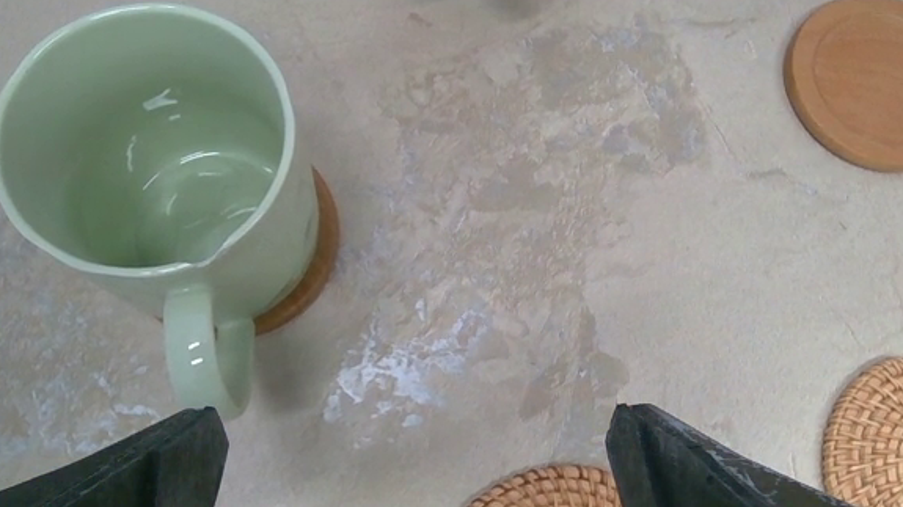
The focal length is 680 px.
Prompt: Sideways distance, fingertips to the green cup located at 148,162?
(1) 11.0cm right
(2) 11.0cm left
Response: (2) 11.0cm left

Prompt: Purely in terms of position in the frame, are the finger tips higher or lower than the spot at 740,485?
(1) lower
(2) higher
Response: (2) higher

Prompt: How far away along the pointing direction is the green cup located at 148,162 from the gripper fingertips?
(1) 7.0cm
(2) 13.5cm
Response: (2) 13.5cm

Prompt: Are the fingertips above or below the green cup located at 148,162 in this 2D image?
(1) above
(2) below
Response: (2) below

